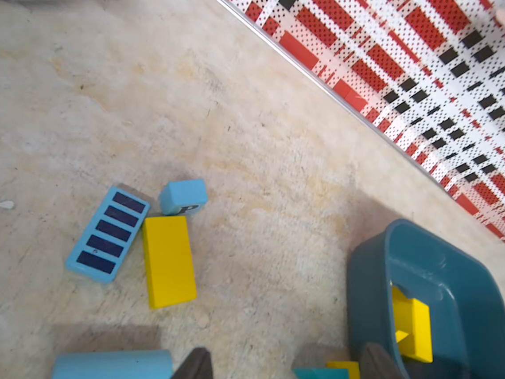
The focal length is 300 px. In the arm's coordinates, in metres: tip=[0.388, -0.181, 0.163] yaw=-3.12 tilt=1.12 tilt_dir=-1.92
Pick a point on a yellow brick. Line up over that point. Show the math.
Yellow brick: at (169, 260)
Spot straight below the gripper: (163, 368)
Gap right in the image ≈ -0.006 m (as if seen from straight overhead; perspective puts the point's pixel right of the landing spot)
Gap up in the image ≈ 0.065 m
Image right, in the arm's axes = (cos(yaw), sin(yaw)) = (cos(-3.12), sin(-3.12)) = (-1.000, -0.022)
Image up, in the arm's axes = (-sin(yaw), cos(yaw)) = (0.022, -1.000)
Move = gap right · image right + gap up · image up = -0.006 · (-1.000, -0.022) + 0.065 · (0.022, -1.000) = (0.007, -0.065) m
New position = tip + move = (0.388, -0.181) + (0.007, -0.065) = (0.395, -0.246) m
Distance to move = √(0.007² + (-0.065)²) = 0.065 m
Lined up to begin with (within 0.02 m)? 0.065 ≥ 0.02, so no
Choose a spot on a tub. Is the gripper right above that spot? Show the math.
Tub: at (366, 260)
Spot straight below the gripper: (163, 368)
Gap right in the image ≈ 0.193 m
Gap up in the image ≈ 0.097 m
Image right, in the arm's axes = (cos(yaw), sin(yaw)) = (cos(-3.12), sin(-3.12)) = (-1.000, -0.022)
Image up, in the arm's axes = (-sin(yaw), cos(yaw)) = (0.022, -1.000)
Move = gap right · image right + gap up · image up = 0.193 · (-1.000, -0.022) + 0.097 · (0.022, -1.000) = (-0.191, -0.101) m
New position = tip + move = (0.388, -0.181) + (-0.191, -0.101) = (0.197, -0.282) m
Distance to move = √((-0.191)² + (-0.101)²) = 0.216 m
Lined up (within 0.02 m)? 0.216 ≥ 0.02, so no
